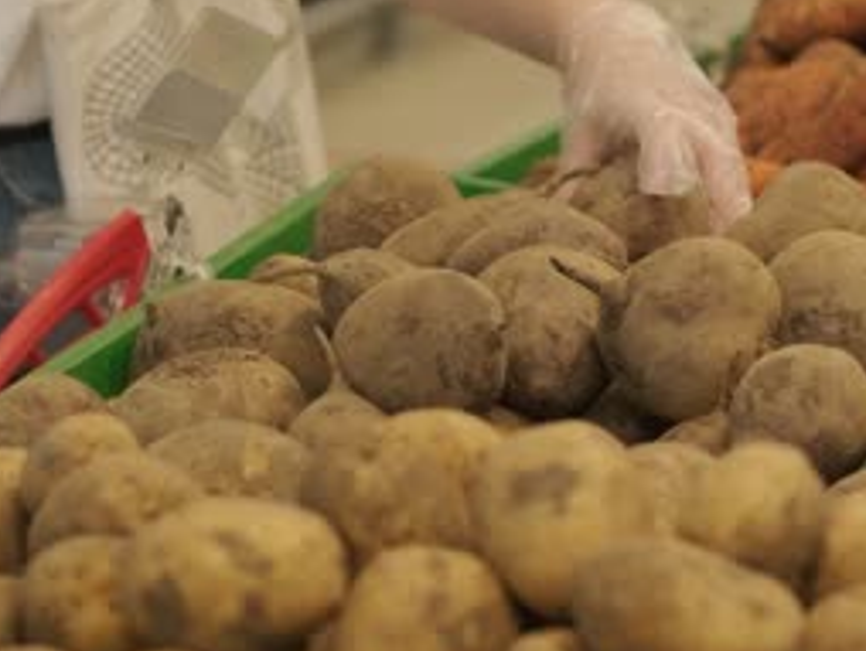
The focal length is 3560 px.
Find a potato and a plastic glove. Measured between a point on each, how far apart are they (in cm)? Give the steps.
Potato: pixel (687, 618), depth: about 154.8 cm
Plastic glove: pixel (649, 107), depth: about 220.6 cm
Gap across the image: about 27.6 cm
Depth gap = 220.6 - 154.8 = 65.8 cm
Straight-line distance = sqrt(gap across the image^2 + depth gap^2) = sqrt(27.6^2 + 65.8^2) = 71.4 cm
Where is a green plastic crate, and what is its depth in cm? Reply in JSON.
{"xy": [76, 359], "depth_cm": 207.9}
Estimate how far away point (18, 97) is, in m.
2.438
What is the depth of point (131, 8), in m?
2.429
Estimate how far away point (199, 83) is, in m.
2.432
